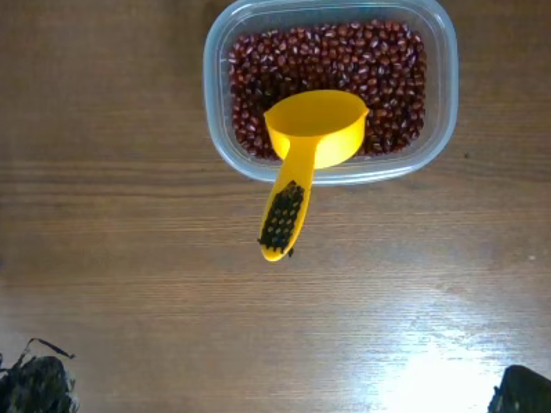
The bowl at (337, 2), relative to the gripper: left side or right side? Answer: Looks like right.
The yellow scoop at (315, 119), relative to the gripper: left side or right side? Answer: Looks like right.
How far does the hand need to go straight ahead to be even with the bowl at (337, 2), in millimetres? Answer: Approximately 238 mm.
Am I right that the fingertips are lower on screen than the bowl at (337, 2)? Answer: Yes.
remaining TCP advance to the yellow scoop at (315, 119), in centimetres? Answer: About 21.1 cm, forward only.
